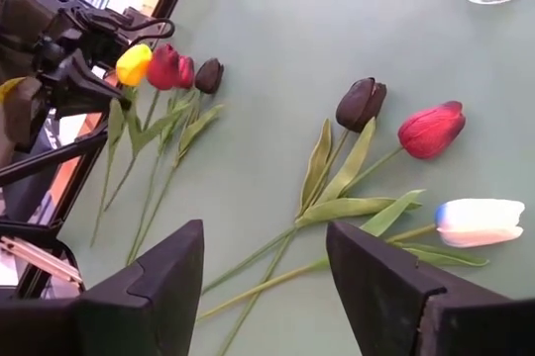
Query: Which should a helper touch first if told to work through the objects from left to right in this photo, the white tulip near (479, 222) or the black tulip near (361, 102)?
Result: the black tulip
Query: Were the photo reflected across its horizontal midline, where would the black tulip near (361, 102) end up, left or right?
Result: right
Query: Where should a robot be, left or right of the white tulip near (479, 222), to pull it away from the side edge of the picture it's nearest?
Result: left
Query: Coming at the red tulip near (430, 129) from the side nearest the gripper: is that from the left or right in the image?
Result: left
Query: Because of the red tulip near (430, 129), which side of the frame is the risky lane, right or left?
Result: right
